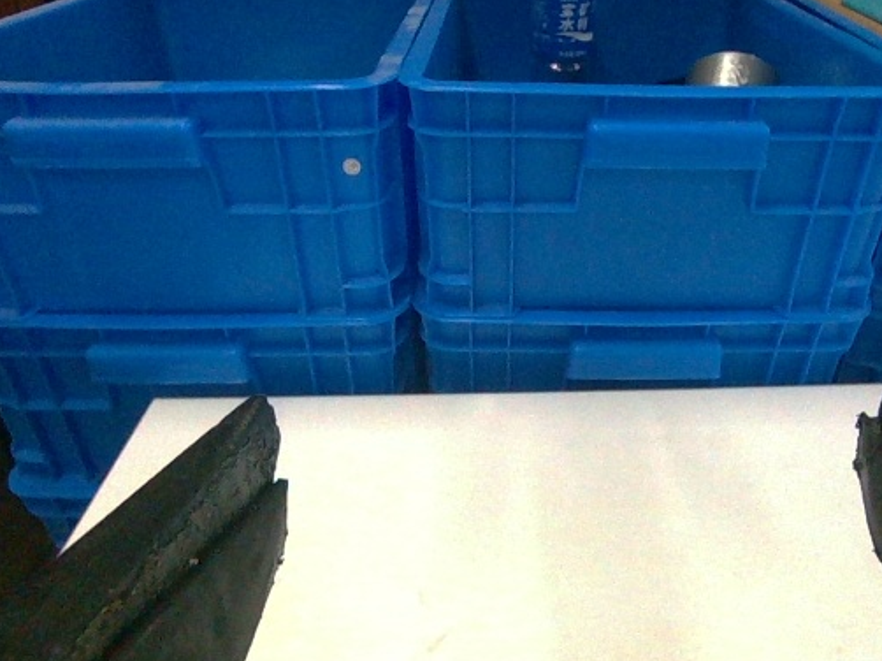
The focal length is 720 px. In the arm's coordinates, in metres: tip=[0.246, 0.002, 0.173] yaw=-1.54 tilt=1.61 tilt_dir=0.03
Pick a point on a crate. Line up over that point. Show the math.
Crate: at (614, 192)
Spot straight below the gripper: below the picture
Gap right in the picture: about 0.052 m
Gap up in the picture: about 0.326 m
Picture right, in the arm's axes = (cos(yaw), sin(yaw)) = (cos(-1.54), sin(-1.54)) = (0.031, -1.000)
Picture up, in the arm's axes = (-sin(yaw), cos(yaw)) = (1.000, 0.031)
Move = gap right * picture right + gap up * picture up = 0.052 * (0.031, -1.000) + 0.326 * (1.000, 0.031) = (0.328, -0.042) m
Target = tip + move = (0.246, 0.002) + (0.328, -0.042) = (0.574, -0.040) m
Distance to move = sqrt(0.328^2 + (-0.042)^2) = 0.331 m
Lined up before moving (within 0.02 m)? 0.331 >= 0.02, so no
